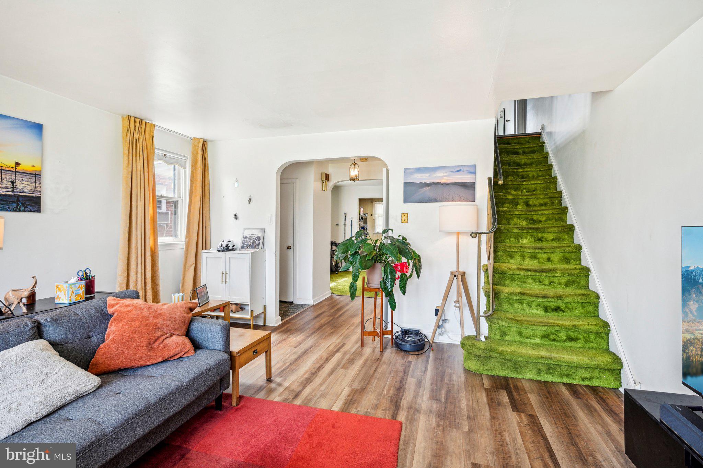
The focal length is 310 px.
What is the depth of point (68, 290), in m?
2.00
